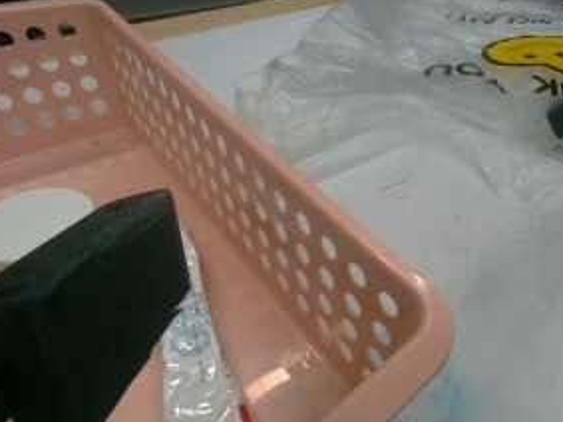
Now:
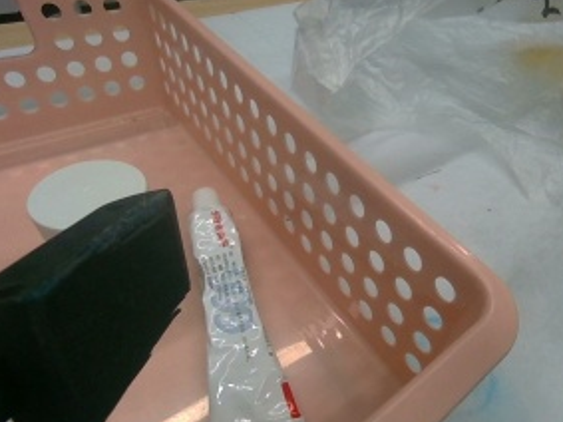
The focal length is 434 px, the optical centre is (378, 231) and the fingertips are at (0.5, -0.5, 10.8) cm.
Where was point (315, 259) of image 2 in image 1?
[274, 277]
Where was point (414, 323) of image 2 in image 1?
[366, 338]
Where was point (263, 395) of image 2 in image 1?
[218, 418]
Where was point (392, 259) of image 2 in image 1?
[340, 275]
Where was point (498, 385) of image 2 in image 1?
[461, 395]
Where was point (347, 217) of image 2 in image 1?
[296, 235]
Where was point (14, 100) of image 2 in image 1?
out of view
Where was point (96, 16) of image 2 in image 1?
[51, 42]
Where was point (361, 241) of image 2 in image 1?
[311, 258]
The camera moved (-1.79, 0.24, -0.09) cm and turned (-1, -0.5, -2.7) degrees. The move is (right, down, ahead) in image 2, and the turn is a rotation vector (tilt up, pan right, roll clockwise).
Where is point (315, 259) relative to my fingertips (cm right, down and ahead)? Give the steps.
Same point in image 1: (274, 277)
Lens distortion: small
With the camera's turn undone = (274, 277) rotated by (1, 0.5, 2.7) degrees = (276, 264)
Shift in x = 276 - 315 = -39 px
Pixels from centre = 276 - 378 = -102 px
Depth = (focal length × move right - pixels from centre × move ahead) / shift = (434 × (-1.79) - (-102) × (-0.09)) / (-39) = (-776.86 - 9.18) / (-39) = -786.04 / (-39) = 20.2 cm
Right of the camera = (x - centre x) × depth / focal length = (315 - 378) × 20.2 / 434 = -2.9 cm
Down from the camera = (y - centre y) × depth / focal length = (259 - 231) × 20.2 / 434 = 1.3 cm
Offset = (right, down, depth) - fingertips = (-2.9, 1.3, 20.2) - (0.5, -0.5, 10.8) = (-3.4, 1.8, 9.4) cm
If I closed now, would that point be between the fingertips? no
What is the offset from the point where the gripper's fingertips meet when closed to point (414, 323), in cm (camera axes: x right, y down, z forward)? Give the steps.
Same point in image 1: (366, 338)
Lens distortion: small
With the camera's turn undone = (366, 338) rotated by (1, 0.5, 2.7) degrees = (365, 329)
Shift in x = 365 - 414 = -49 px
Pixels from centre = 365 - 378 = -13 px
Depth = (focal length × move right - pixels from centre × move ahead) / shift = (434 × (-1.79) - (-13) × (-0.09)) / (-49) = (-776.86 - 1.17) / (-49) = -778.03 / (-49) = 15.9 cm
Right of the camera = (x - centre x) × depth / focal length = (414 - 378) × 15.9 / 434 = 1.3 cm
Down from the camera = (y - centre y) × depth / focal length = (323 - 231) × 15.9 / 434 = 3.4 cm
Offset = (right, down, depth) - fingertips = (1.3, 3.4, 15.9) - (0.5, -0.5, 10.8) = (0.8, 3.9, 5.1) cm
If I closed now, would that point be between the fingertips? no
